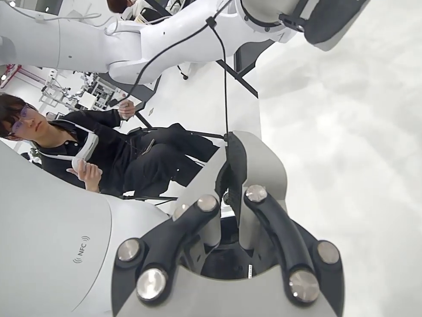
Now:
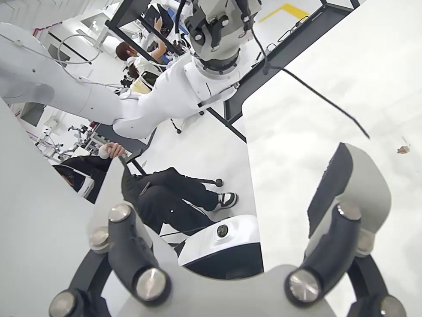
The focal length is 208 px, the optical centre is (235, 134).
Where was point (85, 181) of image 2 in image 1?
[88, 137]
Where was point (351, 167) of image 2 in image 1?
moved
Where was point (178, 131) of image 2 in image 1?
[185, 77]
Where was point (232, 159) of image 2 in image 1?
[242, 113]
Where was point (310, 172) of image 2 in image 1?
[341, 174]
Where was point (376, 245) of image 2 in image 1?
[421, 301]
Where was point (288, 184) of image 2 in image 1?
[309, 183]
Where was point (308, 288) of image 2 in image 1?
on the gripper
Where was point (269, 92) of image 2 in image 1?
[291, 49]
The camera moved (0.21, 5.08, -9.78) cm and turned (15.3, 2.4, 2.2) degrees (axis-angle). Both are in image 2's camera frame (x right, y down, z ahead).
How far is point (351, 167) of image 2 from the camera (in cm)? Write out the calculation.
In image 1: it moved, so can't triangulate
Depth ≈ 8.3 cm
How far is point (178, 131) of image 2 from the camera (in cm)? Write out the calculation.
In image 1: (185, 77)
Lens distortion: small
With the camera's turn undone = (185, 77) rotated by (-15.3, -2.4, -2.2) degrees = (176, 136)
Shift in y = 136 − 131 = 5 px, too small to triangulate
Depth ≈ 275.6 cm
